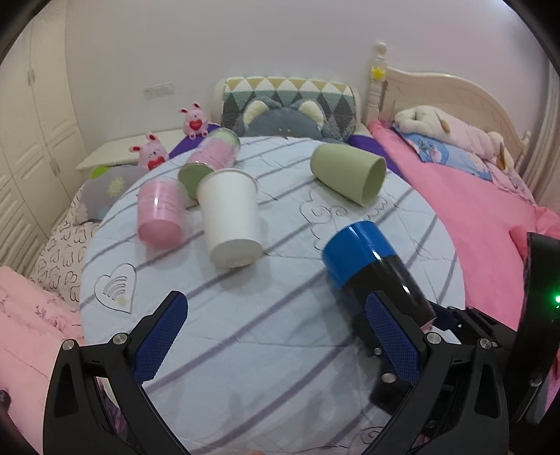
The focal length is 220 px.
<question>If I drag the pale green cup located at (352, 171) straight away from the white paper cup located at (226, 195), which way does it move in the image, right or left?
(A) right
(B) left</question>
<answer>A</answer>
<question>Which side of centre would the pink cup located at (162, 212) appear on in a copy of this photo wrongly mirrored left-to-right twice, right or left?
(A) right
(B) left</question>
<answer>B</answer>
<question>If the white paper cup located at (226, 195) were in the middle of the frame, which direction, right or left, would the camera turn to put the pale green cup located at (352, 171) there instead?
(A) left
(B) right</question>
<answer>B</answer>
